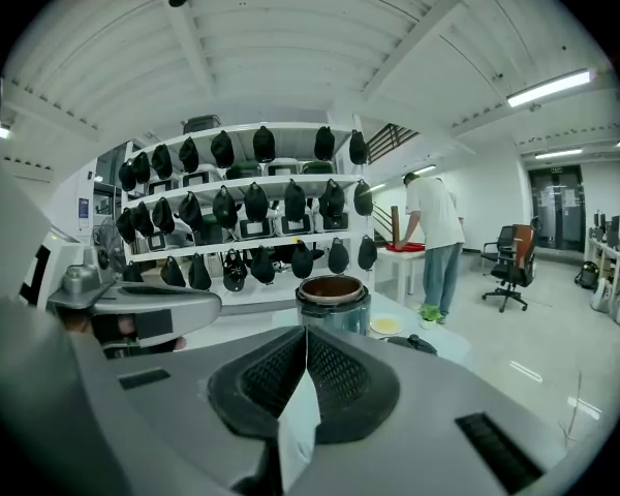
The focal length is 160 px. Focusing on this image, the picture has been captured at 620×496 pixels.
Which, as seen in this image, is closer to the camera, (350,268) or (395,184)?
(350,268)

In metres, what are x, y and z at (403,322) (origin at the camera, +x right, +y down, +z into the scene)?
(0.397, 0.316, 0.567)

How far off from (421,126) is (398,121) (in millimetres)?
494

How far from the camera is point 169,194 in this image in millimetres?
831

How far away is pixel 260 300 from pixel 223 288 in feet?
1.186

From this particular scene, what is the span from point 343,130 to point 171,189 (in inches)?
57.46

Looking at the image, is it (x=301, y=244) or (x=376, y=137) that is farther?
(x=376, y=137)

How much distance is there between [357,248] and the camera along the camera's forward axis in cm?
150.1

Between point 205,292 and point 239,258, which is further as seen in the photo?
point 239,258

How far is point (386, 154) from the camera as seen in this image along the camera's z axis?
12.503 feet

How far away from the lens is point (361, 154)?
1023 mm

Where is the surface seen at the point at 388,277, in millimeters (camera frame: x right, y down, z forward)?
(1112, 418, 2071)

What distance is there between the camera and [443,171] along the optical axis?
9.891 ft

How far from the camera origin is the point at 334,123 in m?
1.573

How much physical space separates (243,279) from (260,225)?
0.442 m

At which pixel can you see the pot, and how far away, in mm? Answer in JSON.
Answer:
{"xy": [332, 301], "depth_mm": 427}

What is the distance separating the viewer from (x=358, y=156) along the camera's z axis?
1.042 meters

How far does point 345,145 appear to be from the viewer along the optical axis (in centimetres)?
134.6
